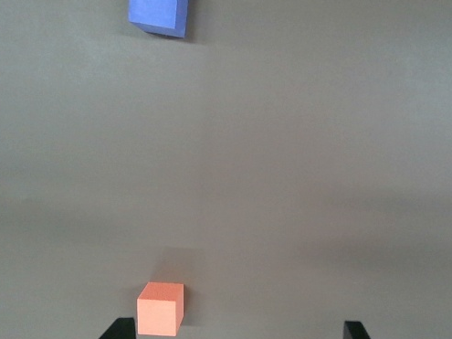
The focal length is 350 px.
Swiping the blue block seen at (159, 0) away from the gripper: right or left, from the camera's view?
Left.

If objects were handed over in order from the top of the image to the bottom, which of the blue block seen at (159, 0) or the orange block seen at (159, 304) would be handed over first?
The blue block.

